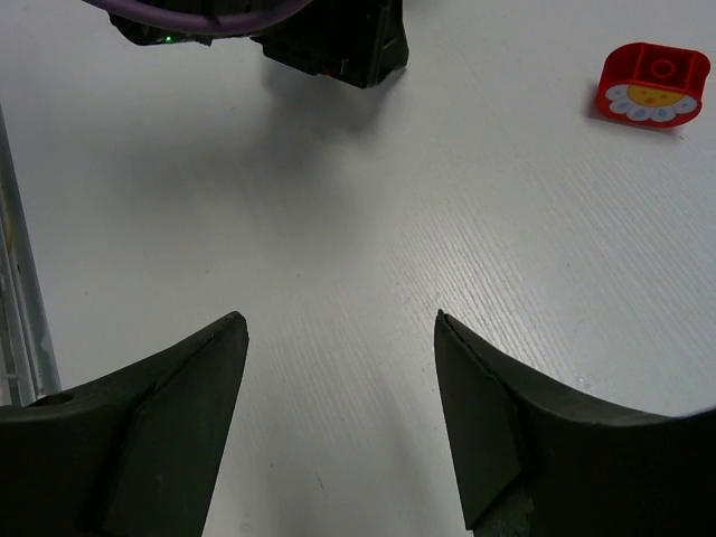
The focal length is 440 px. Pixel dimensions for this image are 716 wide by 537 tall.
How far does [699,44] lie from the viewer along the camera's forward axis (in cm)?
32.2

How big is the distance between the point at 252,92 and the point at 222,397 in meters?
0.318

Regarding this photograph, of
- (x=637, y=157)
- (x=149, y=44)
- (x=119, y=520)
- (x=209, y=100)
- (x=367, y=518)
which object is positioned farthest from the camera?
(x=209, y=100)

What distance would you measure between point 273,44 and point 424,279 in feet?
0.615

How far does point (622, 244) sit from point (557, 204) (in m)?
0.049

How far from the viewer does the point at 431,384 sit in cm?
28.4

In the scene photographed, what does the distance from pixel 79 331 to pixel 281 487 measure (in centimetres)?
19.7

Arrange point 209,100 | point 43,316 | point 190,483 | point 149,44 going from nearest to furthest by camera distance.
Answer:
1. point 190,483
2. point 149,44
3. point 43,316
4. point 209,100

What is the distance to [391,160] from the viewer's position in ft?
1.098

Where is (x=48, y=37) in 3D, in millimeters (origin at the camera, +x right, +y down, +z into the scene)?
(-309, -237, 433)

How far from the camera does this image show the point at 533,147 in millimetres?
320

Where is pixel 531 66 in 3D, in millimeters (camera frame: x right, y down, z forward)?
(135, -163, 339)

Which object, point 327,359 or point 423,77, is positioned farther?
point 423,77

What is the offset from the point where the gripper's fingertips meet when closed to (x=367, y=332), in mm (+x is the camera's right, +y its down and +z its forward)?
(13, 23, 151)

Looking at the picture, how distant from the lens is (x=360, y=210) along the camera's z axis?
32.7 cm

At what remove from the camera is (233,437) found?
294 millimetres

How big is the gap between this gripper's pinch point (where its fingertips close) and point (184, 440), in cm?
6.5

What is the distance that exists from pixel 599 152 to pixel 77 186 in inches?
16.52

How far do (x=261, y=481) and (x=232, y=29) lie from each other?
26.5 centimetres

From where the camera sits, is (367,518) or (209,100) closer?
(367,518)

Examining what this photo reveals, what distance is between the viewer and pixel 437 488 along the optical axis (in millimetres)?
267

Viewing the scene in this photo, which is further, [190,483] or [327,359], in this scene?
[327,359]

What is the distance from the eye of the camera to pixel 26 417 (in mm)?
60

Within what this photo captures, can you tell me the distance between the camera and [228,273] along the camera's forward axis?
1.079 feet

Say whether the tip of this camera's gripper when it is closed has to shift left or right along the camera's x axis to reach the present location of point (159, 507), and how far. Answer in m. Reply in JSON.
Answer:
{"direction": "left", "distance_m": 0.033}

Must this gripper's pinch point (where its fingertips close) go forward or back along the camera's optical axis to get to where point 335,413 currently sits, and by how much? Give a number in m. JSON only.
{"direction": "forward", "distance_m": 0.139}

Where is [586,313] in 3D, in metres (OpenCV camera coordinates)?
(0.148, 0.025, 0.282)
